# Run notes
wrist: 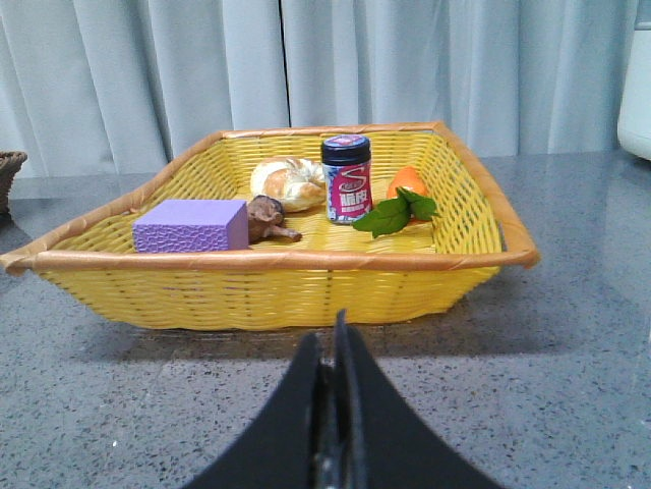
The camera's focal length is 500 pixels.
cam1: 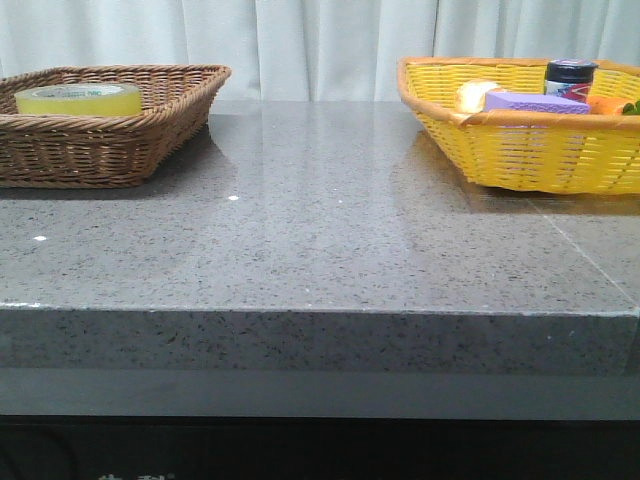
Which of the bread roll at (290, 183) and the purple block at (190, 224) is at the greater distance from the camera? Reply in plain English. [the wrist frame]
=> The bread roll is farther.
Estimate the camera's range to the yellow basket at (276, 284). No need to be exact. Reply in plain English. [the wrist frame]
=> It's 273 mm away.
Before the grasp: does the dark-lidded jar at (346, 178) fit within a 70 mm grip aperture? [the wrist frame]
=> Yes
